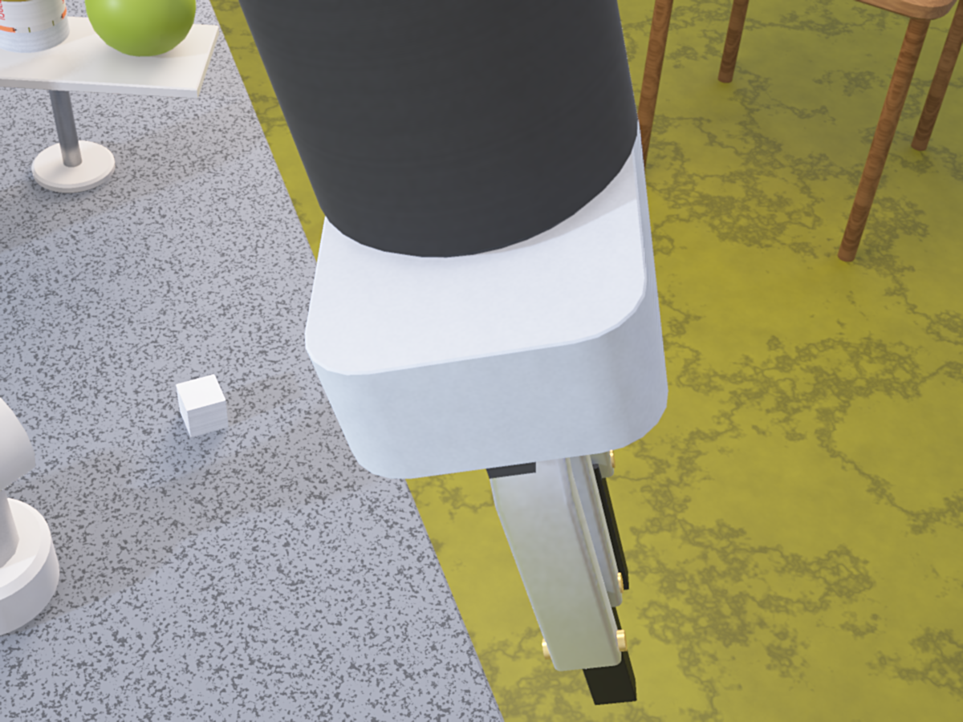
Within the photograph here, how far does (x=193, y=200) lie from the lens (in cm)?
94.3

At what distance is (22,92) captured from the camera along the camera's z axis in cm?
103.1

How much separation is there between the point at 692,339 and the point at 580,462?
68.08 inches

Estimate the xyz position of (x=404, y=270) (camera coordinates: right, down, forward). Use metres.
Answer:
(-0.013, -0.015, 0.220)

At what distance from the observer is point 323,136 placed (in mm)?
207

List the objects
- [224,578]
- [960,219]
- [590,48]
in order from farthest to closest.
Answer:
[960,219] > [224,578] > [590,48]

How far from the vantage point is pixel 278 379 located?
32.18 inches

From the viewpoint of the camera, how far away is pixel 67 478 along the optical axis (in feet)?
2.465

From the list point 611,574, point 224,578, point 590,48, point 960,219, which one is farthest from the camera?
point 960,219

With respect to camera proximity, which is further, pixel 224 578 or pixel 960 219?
pixel 960 219

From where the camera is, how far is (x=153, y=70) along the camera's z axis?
875mm

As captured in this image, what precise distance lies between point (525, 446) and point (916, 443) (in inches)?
68.20

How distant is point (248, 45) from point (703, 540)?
1367 mm

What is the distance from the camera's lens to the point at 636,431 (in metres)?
0.214

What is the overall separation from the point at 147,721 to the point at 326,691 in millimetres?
88

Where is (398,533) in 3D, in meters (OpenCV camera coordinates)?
(-0.046, 0.096, 0.735)

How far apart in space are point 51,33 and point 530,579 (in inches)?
29.08

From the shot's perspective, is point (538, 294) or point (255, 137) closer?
point (538, 294)

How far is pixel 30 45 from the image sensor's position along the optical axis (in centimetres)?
88.0

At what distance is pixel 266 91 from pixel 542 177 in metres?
2.265

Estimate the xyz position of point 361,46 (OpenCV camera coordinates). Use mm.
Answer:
(-17, -45, 189)

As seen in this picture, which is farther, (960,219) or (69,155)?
(960,219)

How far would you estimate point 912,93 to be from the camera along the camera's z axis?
2502 millimetres
